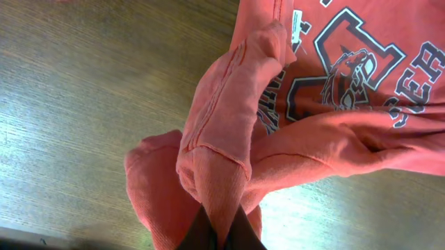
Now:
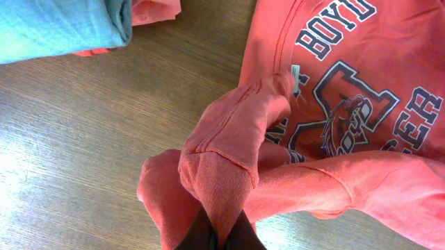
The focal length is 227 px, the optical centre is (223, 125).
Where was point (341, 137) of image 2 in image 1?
[342, 95]
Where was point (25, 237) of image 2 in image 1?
[13, 201]
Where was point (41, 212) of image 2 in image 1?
[27, 176]
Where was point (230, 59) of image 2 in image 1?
[225, 8]
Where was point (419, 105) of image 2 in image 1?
[426, 62]
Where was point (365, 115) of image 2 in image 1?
[368, 72]
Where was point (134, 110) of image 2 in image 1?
[120, 65]
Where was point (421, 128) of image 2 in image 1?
[424, 86]
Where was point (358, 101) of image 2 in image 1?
[362, 55]
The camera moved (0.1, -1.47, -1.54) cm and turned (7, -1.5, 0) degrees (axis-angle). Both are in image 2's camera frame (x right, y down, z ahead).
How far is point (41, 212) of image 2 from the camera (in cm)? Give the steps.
In image 1: (27, 176)
Lens distortion: small
With the camera's turn undone = (27, 176) rotated by (-7, 1.5, 0) degrees = (30, 205)
Disparity in x = 30 - 41 = -11 px
Pixels from centre = 30 - 223 = -193 px
Depth = (focal length * move right - pixels from centre * move ahead) / disparity = (227 * 0.1 - (-193) * (-1.54)) / (-11) = (22.7 - 297.22) / (-11) = -274.52 / (-11) = 25.0 cm
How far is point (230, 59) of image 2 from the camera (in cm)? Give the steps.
In image 1: (225, 8)
Lens distortion: small
With the camera's turn undone = (225, 8) rotated by (-7, 1.5, 0) degrees = (231, 41)
Disparity in y = 41 - 59 = -18 px
Pixels from centre = 41 - 125 = -84 px
Depth = (focal length * move down - pixels from centre * move ahead) / disparity = (227 * (-1.47) - (-84) * (-1.54)) / (-18) = (-333.69 - 129.36) / (-18) = -463.05 / (-18) = 25.7 cm
